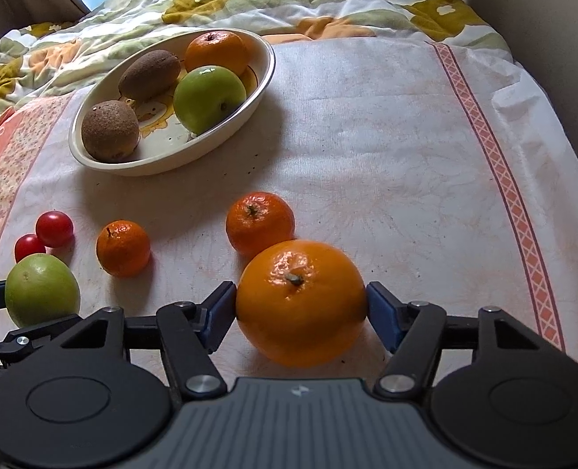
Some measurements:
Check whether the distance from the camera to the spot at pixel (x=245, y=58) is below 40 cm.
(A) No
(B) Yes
B
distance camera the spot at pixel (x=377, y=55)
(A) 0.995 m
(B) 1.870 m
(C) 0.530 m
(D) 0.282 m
D
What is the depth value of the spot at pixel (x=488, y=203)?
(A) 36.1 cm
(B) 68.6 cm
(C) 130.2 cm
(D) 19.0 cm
D
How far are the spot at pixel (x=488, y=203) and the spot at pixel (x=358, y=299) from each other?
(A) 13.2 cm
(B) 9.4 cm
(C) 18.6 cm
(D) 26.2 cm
A
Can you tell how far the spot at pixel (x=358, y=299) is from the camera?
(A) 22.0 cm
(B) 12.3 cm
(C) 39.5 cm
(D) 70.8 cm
B
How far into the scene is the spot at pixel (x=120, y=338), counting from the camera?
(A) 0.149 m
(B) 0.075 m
B
